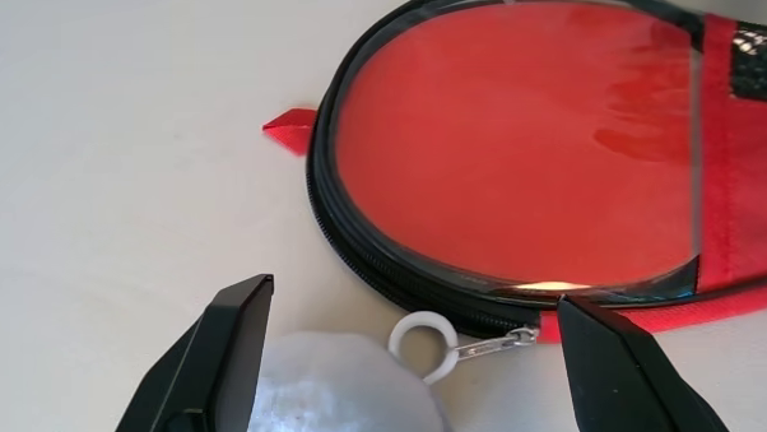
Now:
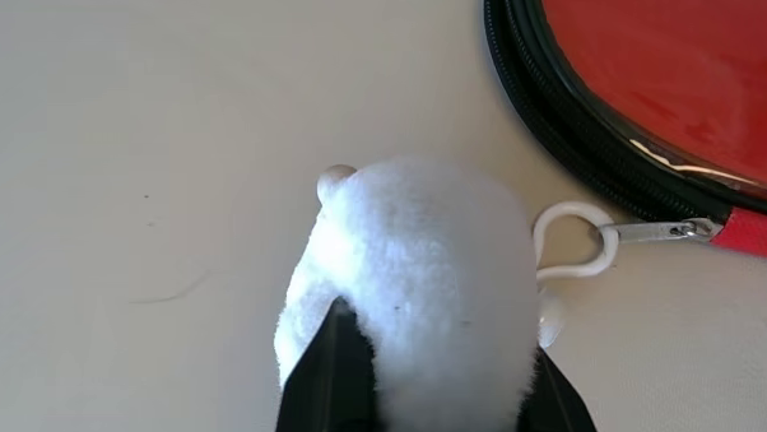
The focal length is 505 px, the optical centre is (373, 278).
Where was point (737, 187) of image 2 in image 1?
[543, 293]
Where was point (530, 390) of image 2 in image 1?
on the gripper
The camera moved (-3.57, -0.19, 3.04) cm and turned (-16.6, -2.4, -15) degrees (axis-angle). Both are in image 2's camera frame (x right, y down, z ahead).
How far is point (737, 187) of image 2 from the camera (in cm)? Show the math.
Same point in image 1: (543, 293)
Lens distortion: small
Without the rotation = (543, 293) rotated by (16.6, 2.4, 15) degrees = (580, 193)
Parallax in x = 580 − 737 = -157 px
Pixels from centre = 580 − 373 = 207 px
Depth = (focal length × move right − pixels from centre × move ahead) ÷ parallax = (505 × (-3.57) − 207 × 3.04) ÷ (-157) = (-1802.85 − 629.28) ÷ (-157) = -2432.13 ÷ (-157) = 15.5 cm
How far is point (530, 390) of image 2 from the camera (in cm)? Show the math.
Same point in image 1: it moves with the camera, so can't triangulate
Depth ≈ 9.6 cm
